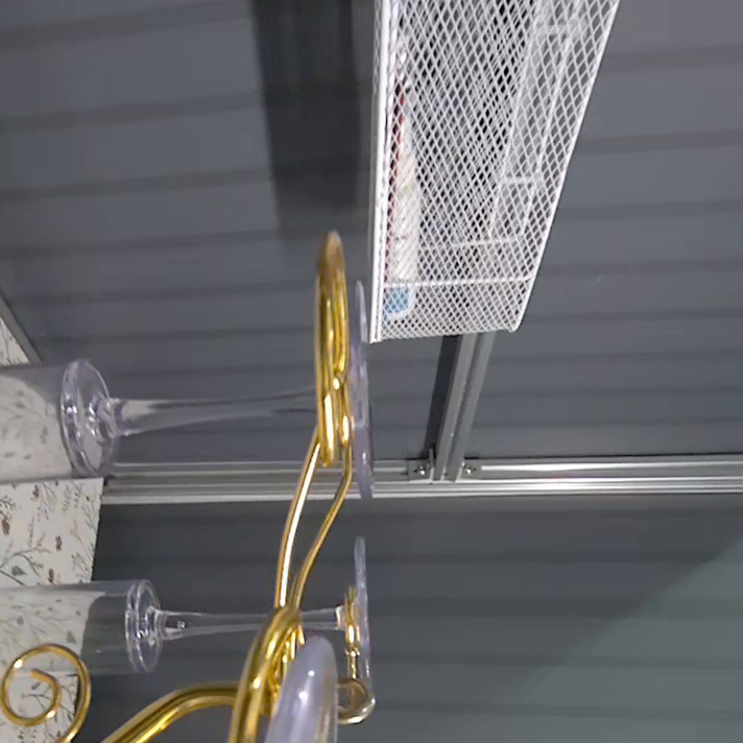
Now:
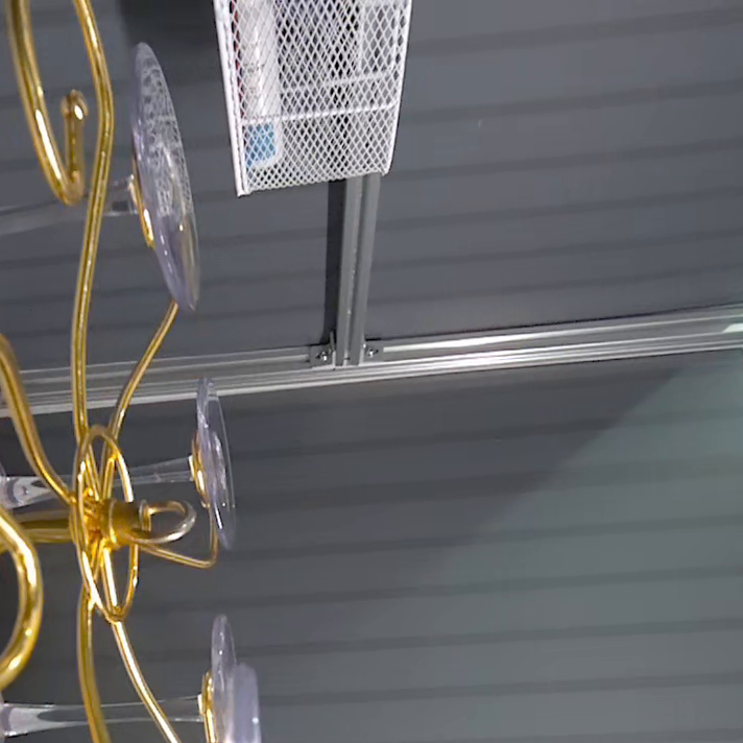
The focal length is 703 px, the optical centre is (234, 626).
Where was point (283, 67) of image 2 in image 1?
[424, 230]
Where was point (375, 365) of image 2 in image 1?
[471, 482]
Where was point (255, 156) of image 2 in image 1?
[390, 309]
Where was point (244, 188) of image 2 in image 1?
[376, 337]
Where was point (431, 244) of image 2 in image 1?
[539, 378]
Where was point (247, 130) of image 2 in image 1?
[387, 291]
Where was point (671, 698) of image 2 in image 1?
out of view
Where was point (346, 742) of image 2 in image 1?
out of view
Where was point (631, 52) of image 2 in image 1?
out of view
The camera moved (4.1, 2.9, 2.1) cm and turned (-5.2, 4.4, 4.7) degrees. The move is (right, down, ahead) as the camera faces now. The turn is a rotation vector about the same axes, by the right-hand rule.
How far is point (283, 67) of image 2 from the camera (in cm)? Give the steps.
Match in image 1: (424, 230)
Lens distortion: small, but non-square pixels can throw off triangulation
Estimated depth ~ 44.6 cm
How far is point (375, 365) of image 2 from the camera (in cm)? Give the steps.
Match in image 1: (471, 482)
Lens distortion: small, but non-square pixels can throw off triangulation
Estimated depth ~ 88.2 cm
